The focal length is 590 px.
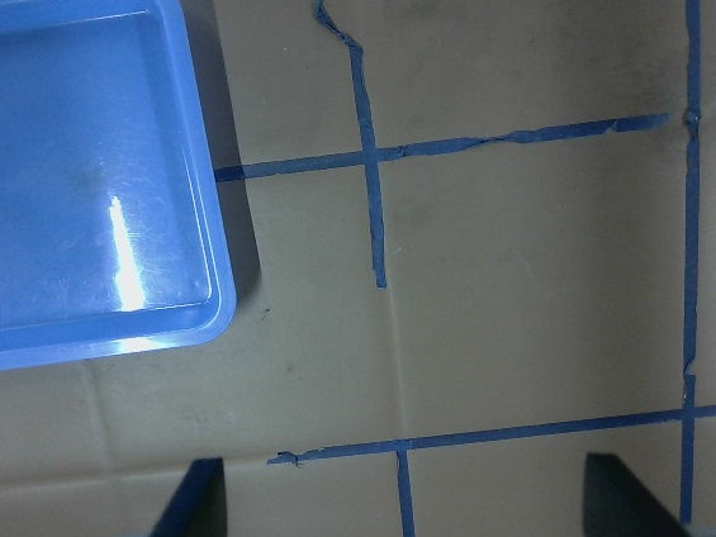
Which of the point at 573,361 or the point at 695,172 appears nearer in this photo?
the point at 695,172

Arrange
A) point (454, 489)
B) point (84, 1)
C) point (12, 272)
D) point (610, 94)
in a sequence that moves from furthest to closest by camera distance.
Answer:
point (454, 489)
point (12, 272)
point (610, 94)
point (84, 1)

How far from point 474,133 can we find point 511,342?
16.8cm

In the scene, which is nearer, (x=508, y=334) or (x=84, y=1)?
(x=84, y=1)

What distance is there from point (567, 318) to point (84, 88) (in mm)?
403

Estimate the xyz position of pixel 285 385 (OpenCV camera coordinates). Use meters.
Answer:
(-0.059, 0.095, 0.480)

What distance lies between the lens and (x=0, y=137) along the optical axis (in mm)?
430

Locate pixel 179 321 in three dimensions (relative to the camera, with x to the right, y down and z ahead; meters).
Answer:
(-0.136, 0.040, 0.447)

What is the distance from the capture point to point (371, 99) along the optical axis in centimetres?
42.2

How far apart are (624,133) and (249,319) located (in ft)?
1.041

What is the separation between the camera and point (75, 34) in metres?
0.411

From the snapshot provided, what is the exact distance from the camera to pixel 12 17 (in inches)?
15.55

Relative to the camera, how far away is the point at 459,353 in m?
0.472

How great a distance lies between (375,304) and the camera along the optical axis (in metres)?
0.462

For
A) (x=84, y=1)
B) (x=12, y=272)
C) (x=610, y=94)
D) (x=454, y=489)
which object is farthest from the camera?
(x=454, y=489)

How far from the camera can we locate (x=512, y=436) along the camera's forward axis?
0.491 meters

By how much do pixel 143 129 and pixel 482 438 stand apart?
0.362 meters

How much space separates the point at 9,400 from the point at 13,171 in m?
0.191

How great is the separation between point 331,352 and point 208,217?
0.147 meters

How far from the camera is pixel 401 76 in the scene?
0.417 metres

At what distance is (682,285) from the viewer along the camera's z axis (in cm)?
45.6

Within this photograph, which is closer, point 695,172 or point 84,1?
point 84,1

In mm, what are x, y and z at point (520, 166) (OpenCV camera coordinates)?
(121, -76, 433)
